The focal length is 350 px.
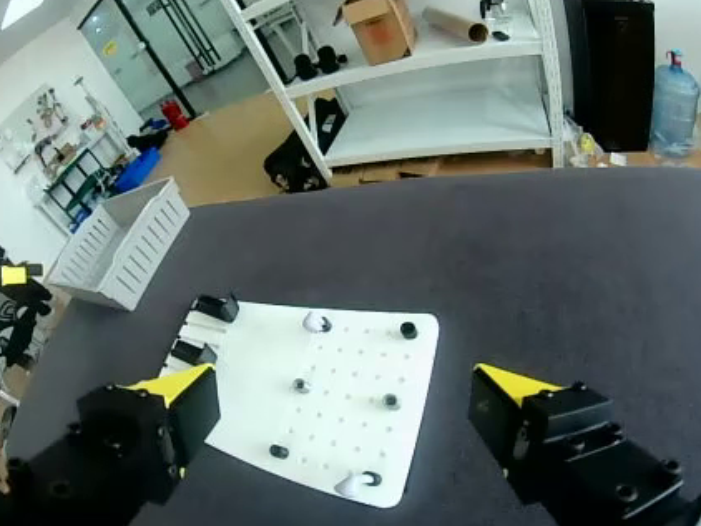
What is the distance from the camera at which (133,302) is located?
0.481 m

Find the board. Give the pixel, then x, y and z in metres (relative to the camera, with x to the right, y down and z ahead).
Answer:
(344,427), at (-0.005, 0.128, 0.252)

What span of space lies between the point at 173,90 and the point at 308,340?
440.3cm

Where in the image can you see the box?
(117, 243)

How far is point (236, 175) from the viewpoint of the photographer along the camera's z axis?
234.3 centimetres

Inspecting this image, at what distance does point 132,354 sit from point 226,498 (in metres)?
0.272

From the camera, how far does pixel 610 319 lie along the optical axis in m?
0.219

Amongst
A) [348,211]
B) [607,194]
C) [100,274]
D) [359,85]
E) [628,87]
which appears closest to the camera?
[607,194]

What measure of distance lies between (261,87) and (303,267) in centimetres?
372.1

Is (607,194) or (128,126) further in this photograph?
(128,126)

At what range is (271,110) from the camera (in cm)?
294.8

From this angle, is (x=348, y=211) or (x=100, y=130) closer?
(x=348, y=211)

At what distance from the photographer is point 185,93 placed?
3.620 m

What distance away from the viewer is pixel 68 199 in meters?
2.906

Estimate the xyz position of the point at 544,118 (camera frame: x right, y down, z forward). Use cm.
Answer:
(84.8, -62.6, 127.7)

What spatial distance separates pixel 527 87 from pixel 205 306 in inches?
70.29

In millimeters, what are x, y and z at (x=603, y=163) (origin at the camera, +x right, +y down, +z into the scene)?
(1072, -411, 1160)

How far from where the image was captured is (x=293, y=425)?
0.267 m

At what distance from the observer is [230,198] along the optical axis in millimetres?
2165
